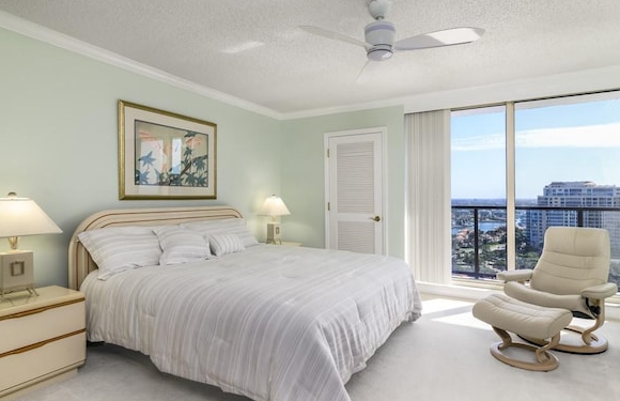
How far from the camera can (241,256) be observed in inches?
138

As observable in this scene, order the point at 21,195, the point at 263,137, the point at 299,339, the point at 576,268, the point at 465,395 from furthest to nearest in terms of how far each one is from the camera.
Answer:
the point at 263,137, the point at 576,268, the point at 21,195, the point at 465,395, the point at 299,339

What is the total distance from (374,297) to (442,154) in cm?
279

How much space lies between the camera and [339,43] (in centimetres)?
309

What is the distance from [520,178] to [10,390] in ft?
17.3

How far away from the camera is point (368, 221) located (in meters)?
5.06

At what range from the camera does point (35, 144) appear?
2.80 meters

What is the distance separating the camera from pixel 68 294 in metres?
2.50

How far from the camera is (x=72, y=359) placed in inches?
97.1

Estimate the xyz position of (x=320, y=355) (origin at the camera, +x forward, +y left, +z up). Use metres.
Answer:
(1.85, -0.05, -0.80)

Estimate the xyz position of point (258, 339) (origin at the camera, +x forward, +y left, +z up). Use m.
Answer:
(1.96, 0.29, -0.76)

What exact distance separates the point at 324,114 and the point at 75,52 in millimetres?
3235

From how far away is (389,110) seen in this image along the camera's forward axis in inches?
194

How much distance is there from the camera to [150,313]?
237cm

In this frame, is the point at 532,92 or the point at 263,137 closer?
the point at 532,92

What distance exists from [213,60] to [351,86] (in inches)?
65.7

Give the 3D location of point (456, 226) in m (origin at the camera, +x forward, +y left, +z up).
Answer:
(5.21, -2.13, -0.37)

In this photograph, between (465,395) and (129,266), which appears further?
(129,266)

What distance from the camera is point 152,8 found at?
2.49m

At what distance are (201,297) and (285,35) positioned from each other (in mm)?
2138

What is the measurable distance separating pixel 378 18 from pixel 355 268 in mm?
1912

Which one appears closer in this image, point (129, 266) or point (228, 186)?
point (129, 266)

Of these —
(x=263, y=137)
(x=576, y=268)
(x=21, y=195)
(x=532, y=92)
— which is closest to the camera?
(x=21, y=195)
